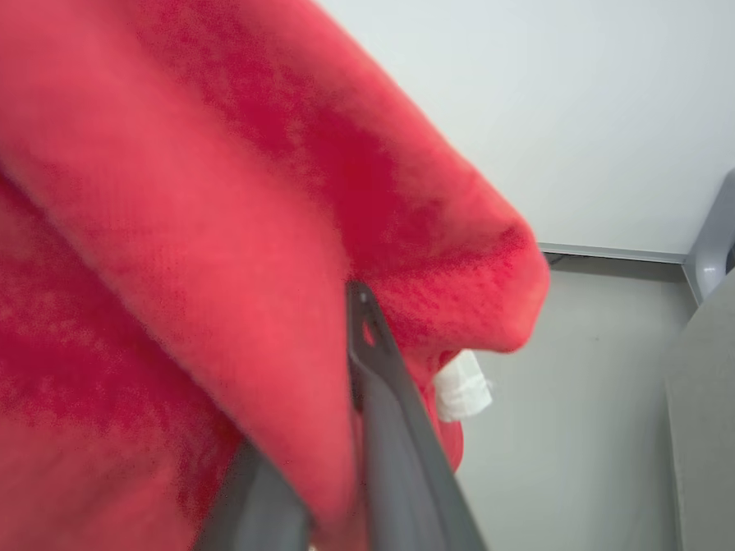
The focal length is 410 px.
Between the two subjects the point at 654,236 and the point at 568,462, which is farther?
the point at 654,236

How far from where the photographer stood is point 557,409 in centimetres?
55.9

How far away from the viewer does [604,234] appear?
64.3cm

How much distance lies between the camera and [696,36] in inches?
17.34

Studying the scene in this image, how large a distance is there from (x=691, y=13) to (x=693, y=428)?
42.8 centimetres

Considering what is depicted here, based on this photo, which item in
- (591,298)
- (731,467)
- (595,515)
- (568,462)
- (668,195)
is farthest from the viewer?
(591,298)

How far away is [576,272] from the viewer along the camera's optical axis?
0.735 metres

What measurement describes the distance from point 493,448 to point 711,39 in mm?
538

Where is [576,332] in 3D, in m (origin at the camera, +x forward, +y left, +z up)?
(0.646, -0.326, -0.089)

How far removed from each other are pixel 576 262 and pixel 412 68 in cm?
45.9

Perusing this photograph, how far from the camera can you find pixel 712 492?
0.313m

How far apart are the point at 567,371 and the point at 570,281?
19.1 cm

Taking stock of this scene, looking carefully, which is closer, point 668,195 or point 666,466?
point 666,466

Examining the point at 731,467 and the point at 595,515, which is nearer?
the point at 731,467

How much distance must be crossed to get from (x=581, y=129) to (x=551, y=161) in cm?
5.7

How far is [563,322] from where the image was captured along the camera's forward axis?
662 mm

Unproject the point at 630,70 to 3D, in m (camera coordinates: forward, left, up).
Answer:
(0.481, -0.312, 0.244)

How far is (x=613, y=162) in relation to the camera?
0.562 metres

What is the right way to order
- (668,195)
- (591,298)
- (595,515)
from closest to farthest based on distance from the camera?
(595,515)
(668,195)
(591,298)

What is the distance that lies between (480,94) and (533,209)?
0.670 feet

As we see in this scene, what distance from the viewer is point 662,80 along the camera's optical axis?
0.479m

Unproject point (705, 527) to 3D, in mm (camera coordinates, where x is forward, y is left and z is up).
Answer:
(309, -262, -195)

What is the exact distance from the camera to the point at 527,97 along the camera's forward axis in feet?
1.755
